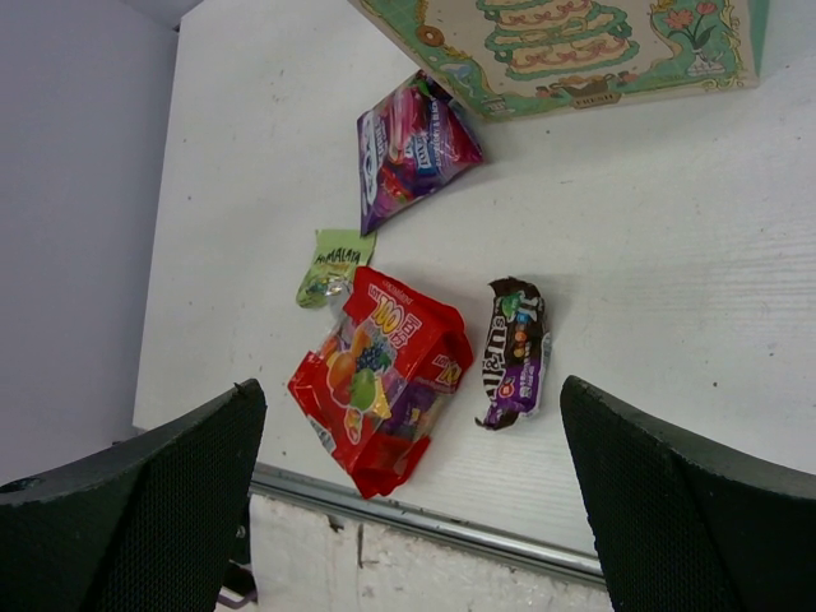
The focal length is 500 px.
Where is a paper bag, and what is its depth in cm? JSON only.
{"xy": [574, 38], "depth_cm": 30.9}
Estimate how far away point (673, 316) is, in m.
0.334
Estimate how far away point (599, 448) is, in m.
0.116
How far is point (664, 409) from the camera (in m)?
0.330
